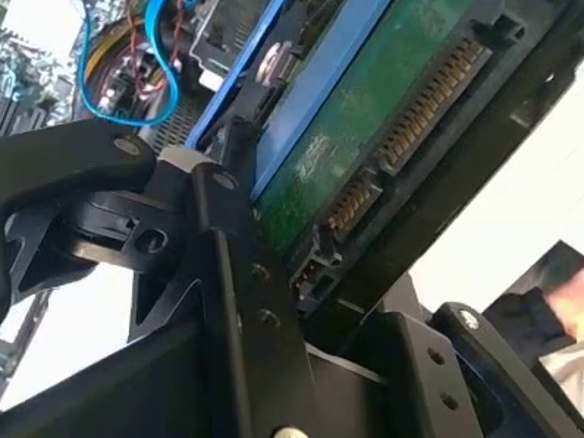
What is the distance between the disk at (377, 122) and the spot at pixel (24, 264), measured point to point?
Options: 6.5cm | 3.3cm
Answer: 6.5cm
Does the gap between the lens and the disk at (377, 122) exceed 4.3cm?
Options: Yes | No
Answer: Yes
What's the depth to the spot at pixel (63, 226)?
Options: 10.3cm | 18.4cm
Answer: 10.3cm
What distance is the spot at pixel (203, 431) from the camera at?
Options: 3.4cm | 7.2cm | 1.6cm | 15.2cm
Answer: 7.2cm
Tell me the distance from the viewpoint to the spot at pixel (439, 323).
Options: 4.5cm | 7.4cm | 12.3cm
Answer: 12.3cm
Order the spot at pixel (493, 249) and the spot at pixel (264, 52) by distance to the camera: which is closest?
Options: the spot at pixel (493, 249) | the spot at pixel (264, 52)
Answer: the spot at pixel (264, 52)
